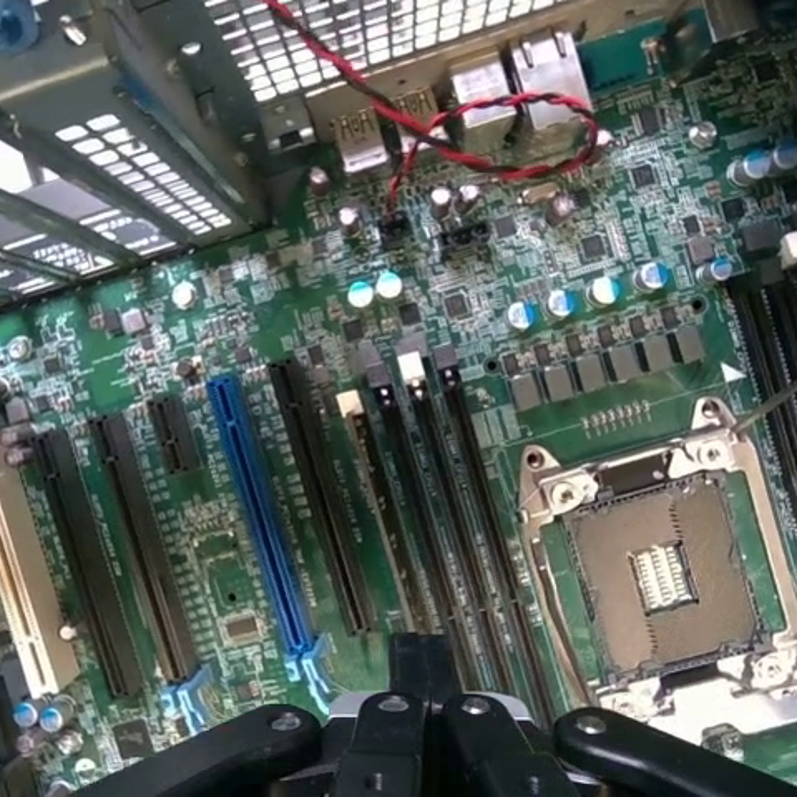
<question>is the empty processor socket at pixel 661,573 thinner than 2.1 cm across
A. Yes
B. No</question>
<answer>B. No</answer>
